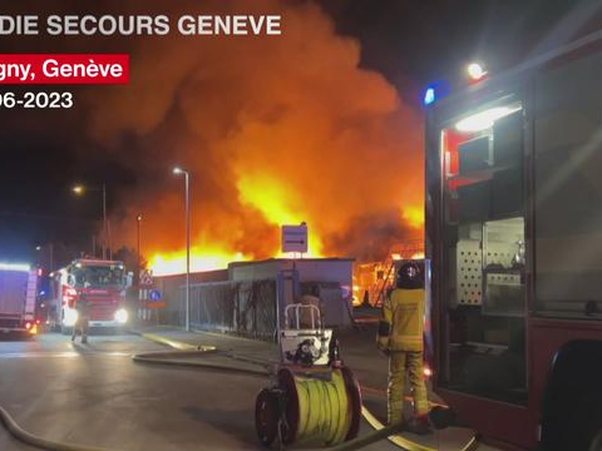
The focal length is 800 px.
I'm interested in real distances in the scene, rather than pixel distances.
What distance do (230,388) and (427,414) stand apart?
16.3ft

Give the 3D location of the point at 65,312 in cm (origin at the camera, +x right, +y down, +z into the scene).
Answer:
(-776, 288, 2636)

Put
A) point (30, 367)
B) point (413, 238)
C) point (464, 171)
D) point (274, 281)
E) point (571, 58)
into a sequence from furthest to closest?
point (413, 238), point (274, 281), point (30, 367), point (464, 171), point (571, 58)

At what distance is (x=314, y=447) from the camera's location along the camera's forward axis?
7046 millimetres

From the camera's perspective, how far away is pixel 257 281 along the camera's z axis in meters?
20.9

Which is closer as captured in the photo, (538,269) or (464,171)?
(538,269)

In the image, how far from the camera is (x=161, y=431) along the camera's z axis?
26.4 feet

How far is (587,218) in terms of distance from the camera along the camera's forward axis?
4.06 meters

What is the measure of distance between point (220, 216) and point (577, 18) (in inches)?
1424

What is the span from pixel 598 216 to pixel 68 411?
6985mm

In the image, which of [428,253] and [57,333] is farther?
[57,333]

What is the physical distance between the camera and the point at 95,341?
72.6 feet

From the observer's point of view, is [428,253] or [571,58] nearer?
[571,58]

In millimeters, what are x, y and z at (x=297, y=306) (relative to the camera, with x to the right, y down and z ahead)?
(-31, 798, 7864)

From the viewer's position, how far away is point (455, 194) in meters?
5.31

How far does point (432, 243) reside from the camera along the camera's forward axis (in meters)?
5.43

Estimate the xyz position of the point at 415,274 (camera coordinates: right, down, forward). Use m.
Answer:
(1.08, 0.47, 7.52)

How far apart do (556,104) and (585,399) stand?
1543 millimetres

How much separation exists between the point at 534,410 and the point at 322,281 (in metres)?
18.2

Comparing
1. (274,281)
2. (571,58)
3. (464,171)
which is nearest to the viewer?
(571,58)

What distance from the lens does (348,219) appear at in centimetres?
3836

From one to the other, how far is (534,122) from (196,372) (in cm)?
982

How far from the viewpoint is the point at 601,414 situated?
3.65 meters
